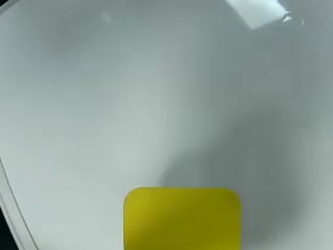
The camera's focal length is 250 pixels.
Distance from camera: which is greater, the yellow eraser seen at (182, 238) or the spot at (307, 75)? The spot at (307, 75).
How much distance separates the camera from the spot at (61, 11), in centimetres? About 20.7 cm.
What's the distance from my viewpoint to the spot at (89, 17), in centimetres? About 20.0 cm.
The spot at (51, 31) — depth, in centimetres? About 20.0 cm.
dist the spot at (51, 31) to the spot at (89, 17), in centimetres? About 3.7 cm.
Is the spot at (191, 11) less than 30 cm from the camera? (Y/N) Y.
